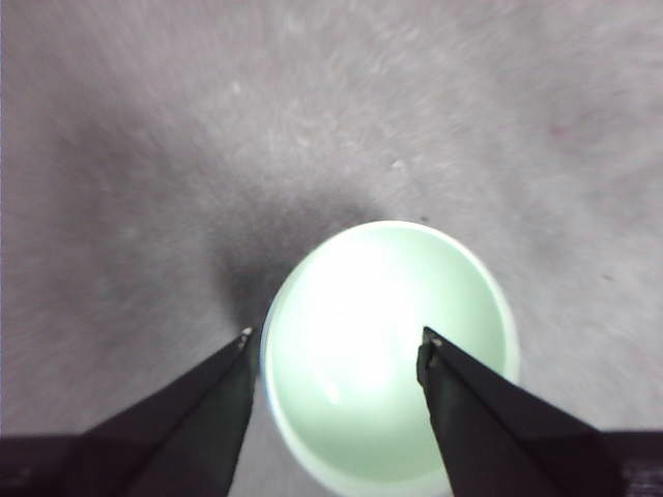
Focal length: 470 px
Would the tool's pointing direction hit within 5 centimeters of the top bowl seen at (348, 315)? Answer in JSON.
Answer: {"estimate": false}
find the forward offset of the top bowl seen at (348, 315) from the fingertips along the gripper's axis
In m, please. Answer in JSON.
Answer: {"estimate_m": 0.152}
